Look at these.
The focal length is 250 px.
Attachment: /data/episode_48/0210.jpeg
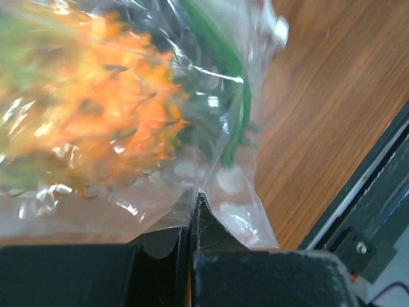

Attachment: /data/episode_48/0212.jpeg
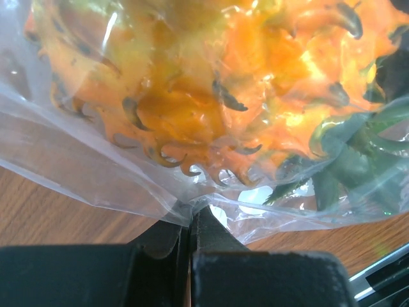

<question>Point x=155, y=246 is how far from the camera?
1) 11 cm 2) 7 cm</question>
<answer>2</answer>
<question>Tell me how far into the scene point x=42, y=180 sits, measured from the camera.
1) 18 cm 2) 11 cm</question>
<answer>1</answer>
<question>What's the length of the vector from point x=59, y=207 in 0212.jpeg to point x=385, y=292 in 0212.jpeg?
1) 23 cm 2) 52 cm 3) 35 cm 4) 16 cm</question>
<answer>3</answer>
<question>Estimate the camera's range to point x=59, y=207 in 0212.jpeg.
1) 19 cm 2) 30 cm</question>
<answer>1</answer>
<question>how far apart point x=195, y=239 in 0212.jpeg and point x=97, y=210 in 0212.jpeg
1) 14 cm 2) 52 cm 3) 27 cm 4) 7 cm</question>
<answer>1</answer>
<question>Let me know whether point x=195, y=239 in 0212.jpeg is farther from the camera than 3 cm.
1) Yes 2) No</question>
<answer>1</answer>
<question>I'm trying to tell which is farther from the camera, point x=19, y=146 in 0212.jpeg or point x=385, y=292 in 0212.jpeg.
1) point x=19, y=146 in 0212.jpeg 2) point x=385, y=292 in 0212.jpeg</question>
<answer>2</answer>
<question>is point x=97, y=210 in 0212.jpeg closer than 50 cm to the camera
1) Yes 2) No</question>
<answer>1</answer>
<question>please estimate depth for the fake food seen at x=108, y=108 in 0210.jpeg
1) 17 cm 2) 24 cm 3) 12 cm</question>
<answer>2</answer>
